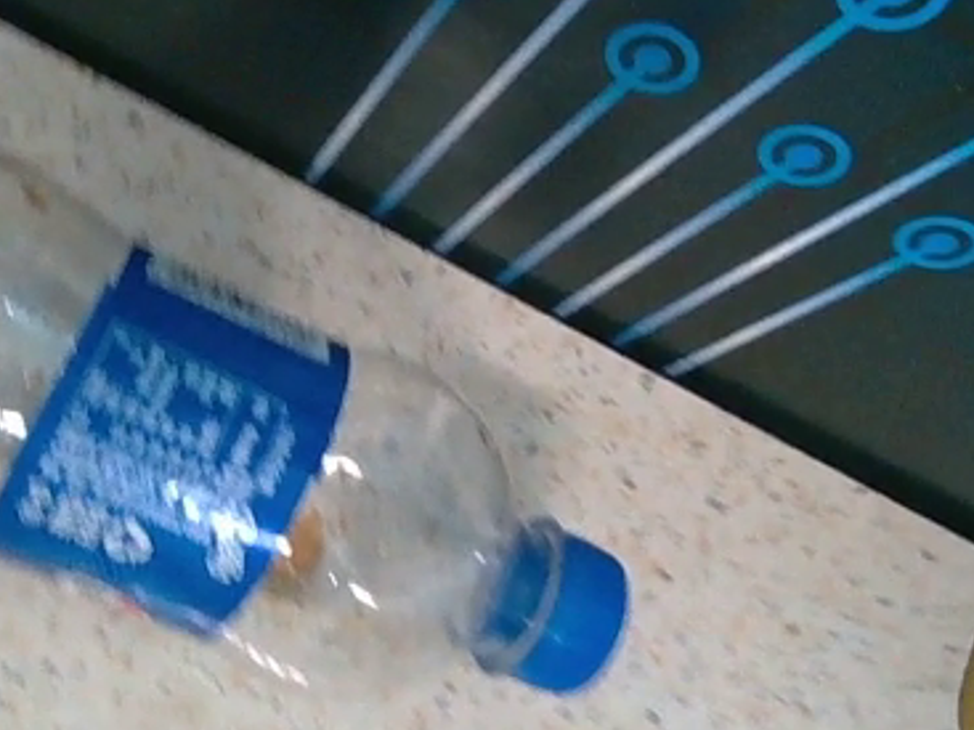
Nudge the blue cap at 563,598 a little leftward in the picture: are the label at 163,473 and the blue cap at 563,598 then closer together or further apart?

closer together

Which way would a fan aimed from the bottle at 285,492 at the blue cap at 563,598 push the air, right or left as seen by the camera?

right

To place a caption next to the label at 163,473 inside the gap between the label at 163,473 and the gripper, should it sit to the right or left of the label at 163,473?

right

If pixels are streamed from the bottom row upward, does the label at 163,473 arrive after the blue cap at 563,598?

yes

